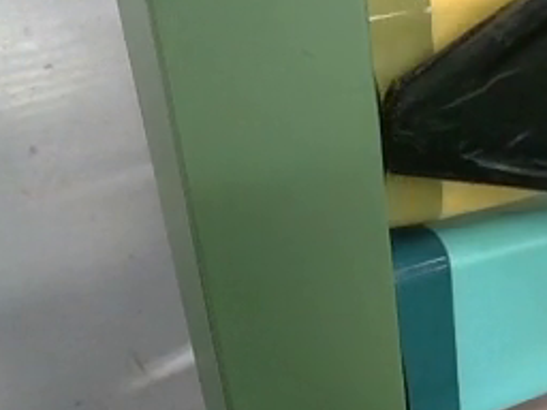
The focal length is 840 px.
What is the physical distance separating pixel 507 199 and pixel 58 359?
4.37 inches

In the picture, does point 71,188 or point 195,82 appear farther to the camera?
point 71,188

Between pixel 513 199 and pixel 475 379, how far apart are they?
35 millimetres

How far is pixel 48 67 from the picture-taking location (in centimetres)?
21.1

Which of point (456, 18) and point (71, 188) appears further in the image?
point (71, 188)

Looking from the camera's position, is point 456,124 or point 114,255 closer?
point 456,124

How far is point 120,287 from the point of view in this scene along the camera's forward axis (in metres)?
0.21

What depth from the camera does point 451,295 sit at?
0.15 metres

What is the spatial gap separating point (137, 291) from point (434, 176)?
0.344 feet

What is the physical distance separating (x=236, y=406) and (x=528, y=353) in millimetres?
65

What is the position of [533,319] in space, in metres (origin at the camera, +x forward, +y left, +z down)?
(0.154, -0.049, 0.022)

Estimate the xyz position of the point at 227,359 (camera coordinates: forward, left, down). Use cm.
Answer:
(11.8, 0.6, 2.2)

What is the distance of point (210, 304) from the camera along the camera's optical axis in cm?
11.6

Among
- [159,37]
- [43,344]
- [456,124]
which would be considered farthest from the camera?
[43,344]

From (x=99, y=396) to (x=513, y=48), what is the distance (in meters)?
0.13

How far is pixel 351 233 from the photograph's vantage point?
119mm

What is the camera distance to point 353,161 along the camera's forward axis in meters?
0.12

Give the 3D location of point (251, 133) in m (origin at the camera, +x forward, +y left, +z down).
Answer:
(0.112, 0.003, -0.009)

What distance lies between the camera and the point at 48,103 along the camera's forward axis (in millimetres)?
210

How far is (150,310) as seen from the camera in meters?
0.21

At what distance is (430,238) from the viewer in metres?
0.15

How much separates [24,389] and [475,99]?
0.13m

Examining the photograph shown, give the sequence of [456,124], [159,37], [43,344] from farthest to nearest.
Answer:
[43,344] > [456,124] > [159,37]
